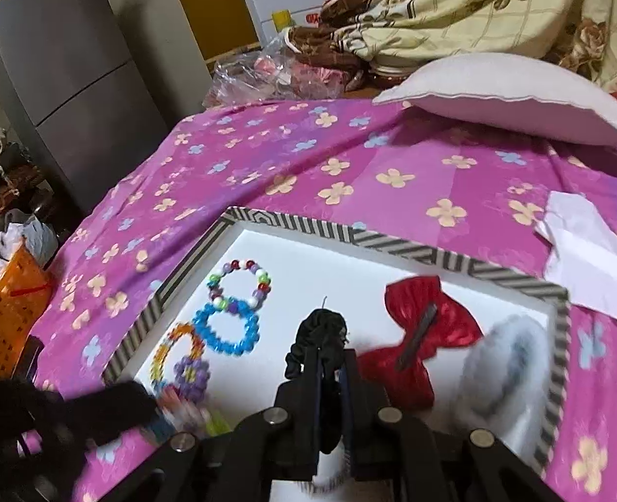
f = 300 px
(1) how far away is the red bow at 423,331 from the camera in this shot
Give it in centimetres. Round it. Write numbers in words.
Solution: Eighteen centimetres
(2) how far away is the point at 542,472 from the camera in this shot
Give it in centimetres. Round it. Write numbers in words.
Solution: Nine centimetres
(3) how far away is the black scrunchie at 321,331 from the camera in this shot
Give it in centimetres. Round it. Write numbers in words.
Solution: Fourteen centimetres
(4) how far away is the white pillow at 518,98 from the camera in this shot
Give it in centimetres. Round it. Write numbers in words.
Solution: Twenty-five centimetres
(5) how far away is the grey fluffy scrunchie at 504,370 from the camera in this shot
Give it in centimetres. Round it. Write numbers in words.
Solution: Thirteen centimetres
